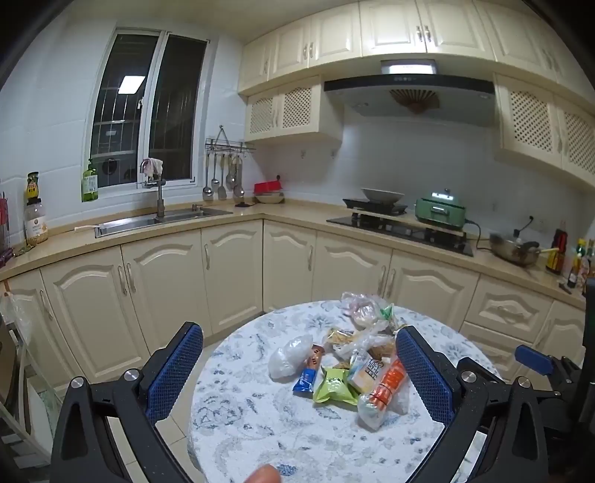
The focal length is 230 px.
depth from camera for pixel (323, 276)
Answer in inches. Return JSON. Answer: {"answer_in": 51}
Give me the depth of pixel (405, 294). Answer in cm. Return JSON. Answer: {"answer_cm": 101}
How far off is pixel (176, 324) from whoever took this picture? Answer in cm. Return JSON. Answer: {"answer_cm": 120}
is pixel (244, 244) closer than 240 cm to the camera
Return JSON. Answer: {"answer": true}
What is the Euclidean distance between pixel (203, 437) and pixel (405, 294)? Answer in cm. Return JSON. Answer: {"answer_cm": 99}
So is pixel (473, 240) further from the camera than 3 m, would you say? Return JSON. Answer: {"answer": false}
